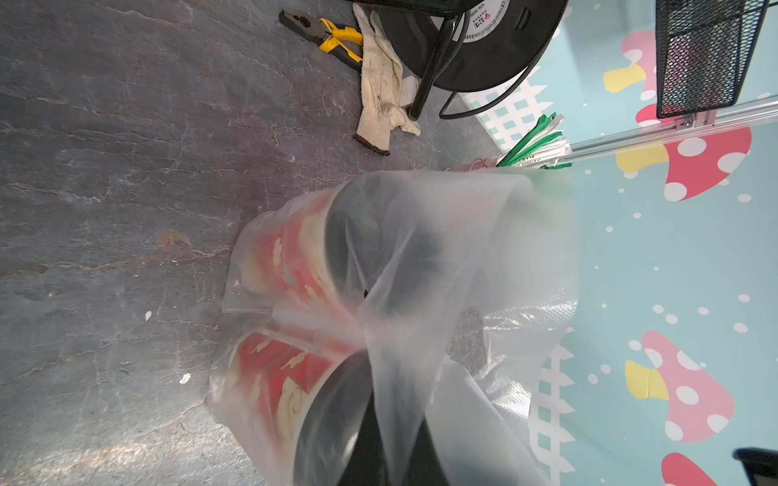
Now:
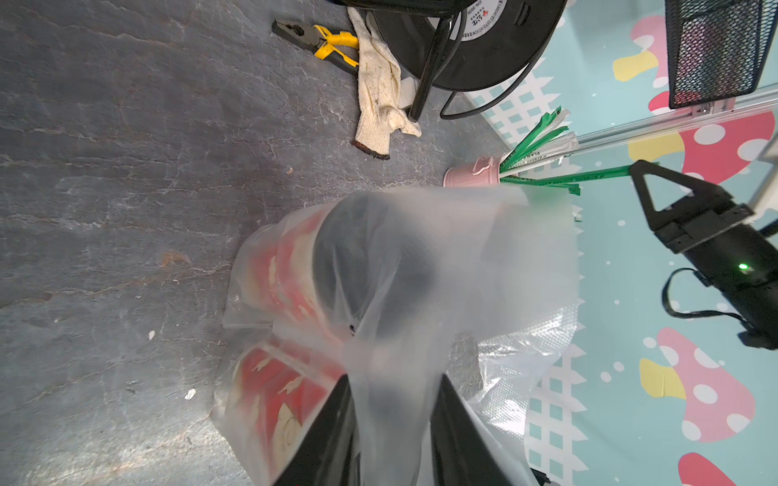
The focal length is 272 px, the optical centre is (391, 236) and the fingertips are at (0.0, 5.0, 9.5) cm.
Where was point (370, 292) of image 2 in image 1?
[384, 260]
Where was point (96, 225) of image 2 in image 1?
[96, 199]
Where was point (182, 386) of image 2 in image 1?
[177, 370]
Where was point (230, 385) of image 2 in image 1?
[227, 370]
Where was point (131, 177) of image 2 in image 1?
[134, 154]
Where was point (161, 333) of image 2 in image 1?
[157, 314]
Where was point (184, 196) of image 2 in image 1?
[186, 177]
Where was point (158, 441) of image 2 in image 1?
[150, 425]
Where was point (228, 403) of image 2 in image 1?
[224, 388]
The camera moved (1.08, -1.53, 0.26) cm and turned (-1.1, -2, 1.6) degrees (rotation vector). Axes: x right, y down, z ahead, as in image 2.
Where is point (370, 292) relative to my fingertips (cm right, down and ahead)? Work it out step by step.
In image 1: (384, 260)
Lens distortion: small
With the camera's turn undone = (384, 260) rotated by (1.1, 2, -1.6) degrees = (394, 255)
Parallax in y = 255 − 292 = -37 px
Pixels from centre = 255 − 236 = 19 px
Depth = (focal length × move down − pixels from centre × move ahead) / parallax = (272 × (-1.53) − 19 × 0.26) / (-37) = (-416.16 − 4.94) / (-37) = -421.1 / (-37) = 11.4 cm
Right of the camera = (x − centre x) × depth / focal length = (370 − 391) × 11.4 / 272 = -0.9 cm
Down from the camera = (y − centre y) × depth / focal length = (292 − 236) × 11.4 / 272 = 2.3 cm
Offset = (right, down, depth) − fingertips = (-0.9, 2.3, 11.4) − (0.0, 5.0, 9.5) = (-0.9, -2.7, 1.9) cm
If I closed now, would that point be between the fingertips? no
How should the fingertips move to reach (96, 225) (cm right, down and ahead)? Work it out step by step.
In image 1: (96, 199)
Lens distortion: small, but non-square pixels can throw off triangulation
Depth by eye ≈ 20.3 cm
Right of the camera ≈ -22.2 cm
Down from the camera ≈ -0.8 cm
Offset = (right, down, depth) − fingertips = (-22.2, -0.8, 20.3) − (0.0, 5.0, 9.5) = (-22.2, -5.8, 10.8) cm
If I closed now, would that point be between the fingertips? no
